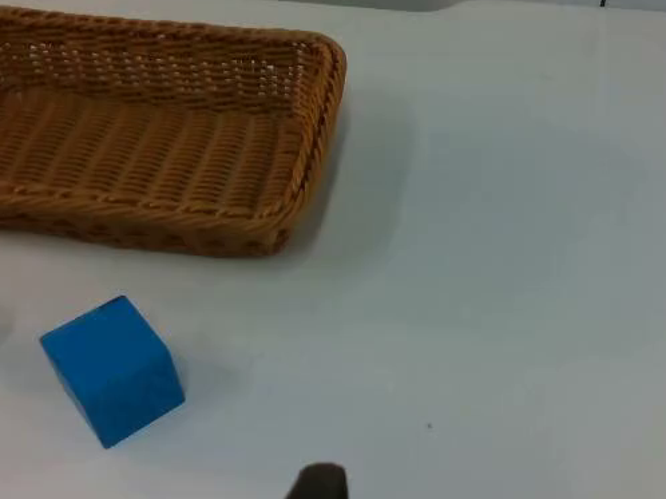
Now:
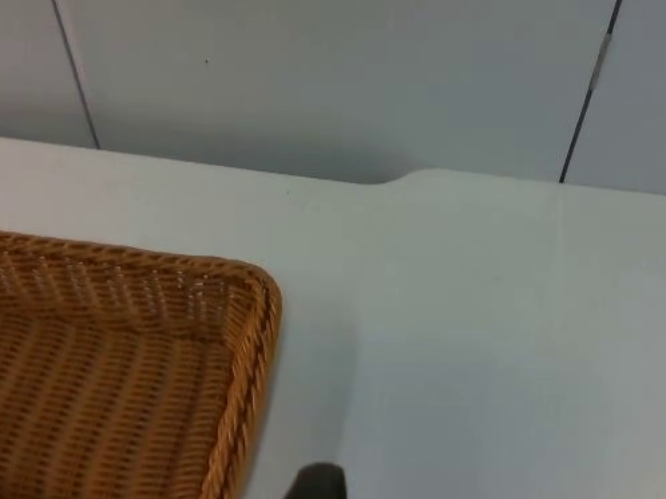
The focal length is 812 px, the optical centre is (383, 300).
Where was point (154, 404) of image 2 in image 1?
[233, 158]
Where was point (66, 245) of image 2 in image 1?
[153, 24]
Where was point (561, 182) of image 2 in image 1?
[601, 6]
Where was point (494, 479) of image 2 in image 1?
[543, 213]
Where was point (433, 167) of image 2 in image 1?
[479, 0]
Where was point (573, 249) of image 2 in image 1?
[612, 54]
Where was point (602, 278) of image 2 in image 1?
[641, 74]
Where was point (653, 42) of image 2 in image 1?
out of view
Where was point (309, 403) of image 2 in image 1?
[372, 163]
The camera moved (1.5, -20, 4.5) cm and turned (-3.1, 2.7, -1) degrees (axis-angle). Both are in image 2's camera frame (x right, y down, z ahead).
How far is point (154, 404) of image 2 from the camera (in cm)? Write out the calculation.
Match in image 1: (233, 158)
Lens distortion: small
Corrected for the turn = (233, 158) rotated by (3.1, -2.7, 1) degrees = (194, 108)
Parallax in y = 108 - 404 = -296 px
Pixels from centre = 108 - 300 = -192 px
Depth = (focal length · move down - pixels from centre · move ahead) / parallax = (812 · (-20) - (-192) · 4.5) / (-296) = (-16240 - (-864)) / (-296) = -15376 / (-296) = 51.9 cm
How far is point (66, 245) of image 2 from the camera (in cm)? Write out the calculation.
Match in image 1: (153, 24)
Lens distortion: small
Corrected for the turn = (153, 24) rotated by (3.1, -2.7, 1) degrees = (111, -35)
Parallax in y = -35 - 245 = -280 px
Pixels from centre = -35 - 300 = -335 px
Depth = (focal length · move down - pixels from centre · move ahead) / parallax = (812 · (-20) - (-335) · 4.5) / (-280) = (-16240 - (-1507.5)) / (-280) = -14732.5 / (-280) = 52.6 cm
